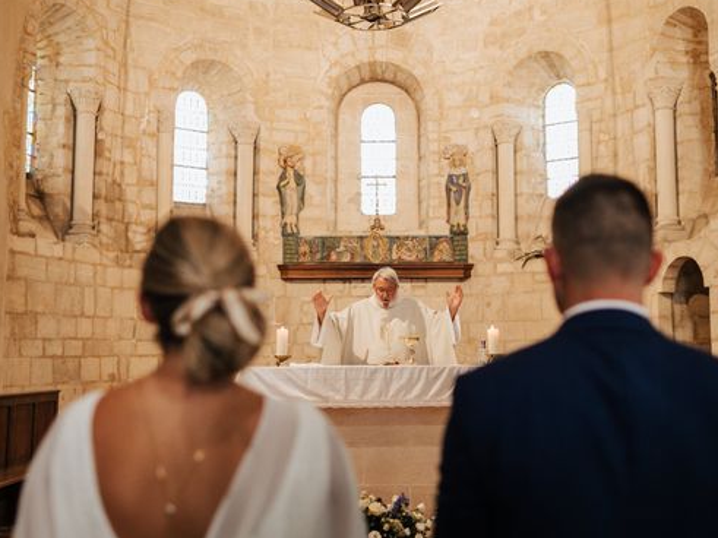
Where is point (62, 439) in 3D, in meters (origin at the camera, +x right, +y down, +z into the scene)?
(-0.56, 0.32, 1.77)

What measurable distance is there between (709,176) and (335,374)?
752 cm

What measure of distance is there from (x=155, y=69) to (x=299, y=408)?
1195 centimetres

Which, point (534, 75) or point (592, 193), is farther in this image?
point (534, 75)

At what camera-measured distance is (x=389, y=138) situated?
14570 millimetres

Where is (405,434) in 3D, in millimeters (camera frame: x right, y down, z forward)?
(324, 1143, 6335)

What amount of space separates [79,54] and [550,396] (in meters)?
11.9

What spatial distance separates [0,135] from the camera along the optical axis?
1014 cm

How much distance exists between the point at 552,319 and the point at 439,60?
4.28m

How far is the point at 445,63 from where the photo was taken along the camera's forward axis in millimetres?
13840

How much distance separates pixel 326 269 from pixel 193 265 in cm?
1157

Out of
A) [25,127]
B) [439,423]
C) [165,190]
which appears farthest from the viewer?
[165,190]

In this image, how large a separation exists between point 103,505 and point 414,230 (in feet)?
41.0

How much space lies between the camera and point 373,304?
7554 mm

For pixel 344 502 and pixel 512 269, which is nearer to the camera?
pixel 344 502

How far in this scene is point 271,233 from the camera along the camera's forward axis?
45.0 ft

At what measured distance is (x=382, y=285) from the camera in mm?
7405

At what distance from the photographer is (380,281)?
7412 mm

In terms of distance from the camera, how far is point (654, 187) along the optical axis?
11.9 metres

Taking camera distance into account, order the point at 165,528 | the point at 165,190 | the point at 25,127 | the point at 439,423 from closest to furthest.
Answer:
the point at 165,528 → the point at 439,423 → the point at 25,127 → the point at 165,190

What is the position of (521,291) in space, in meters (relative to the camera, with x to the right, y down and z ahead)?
(2.34, 0.33, 13.13)

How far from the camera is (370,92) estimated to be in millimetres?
14533
